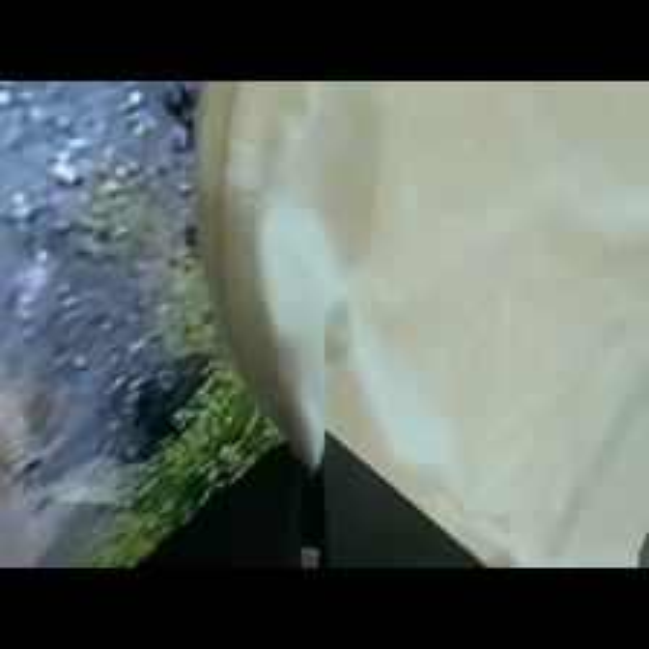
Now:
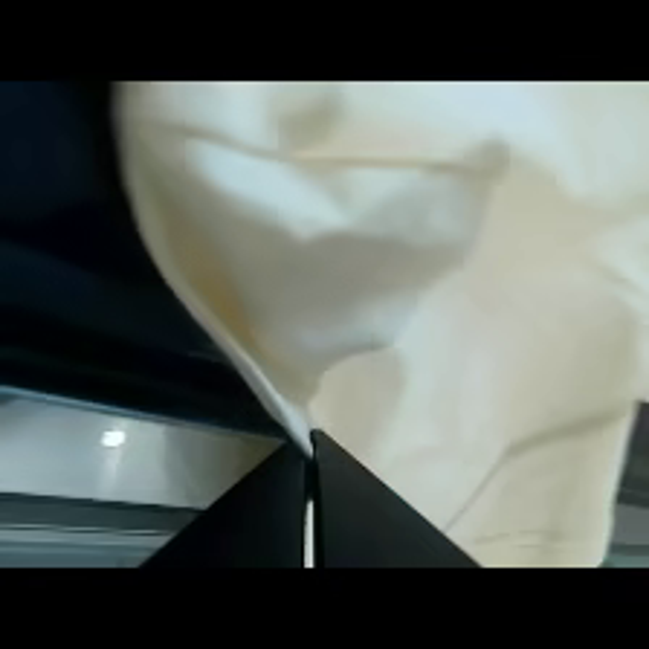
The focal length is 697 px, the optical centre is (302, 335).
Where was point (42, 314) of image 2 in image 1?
out of view
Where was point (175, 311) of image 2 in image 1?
out of view
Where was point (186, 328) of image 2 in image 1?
out of view
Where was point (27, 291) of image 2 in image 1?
out of view
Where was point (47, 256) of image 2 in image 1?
out of view
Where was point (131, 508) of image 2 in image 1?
out of view
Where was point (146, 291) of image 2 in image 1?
out of view
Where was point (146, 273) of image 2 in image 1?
out of view
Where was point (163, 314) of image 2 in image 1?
out of view
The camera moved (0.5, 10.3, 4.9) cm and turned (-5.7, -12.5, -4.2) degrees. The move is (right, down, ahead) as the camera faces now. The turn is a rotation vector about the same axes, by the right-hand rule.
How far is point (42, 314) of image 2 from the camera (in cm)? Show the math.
Match in image 1: out of view, so can't triangulate
Estimated depth: about 14.2 cm
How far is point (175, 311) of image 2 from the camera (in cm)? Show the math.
Match in image 1: out of view, so can't triangulate
Estimated depth: about 15.8 cm
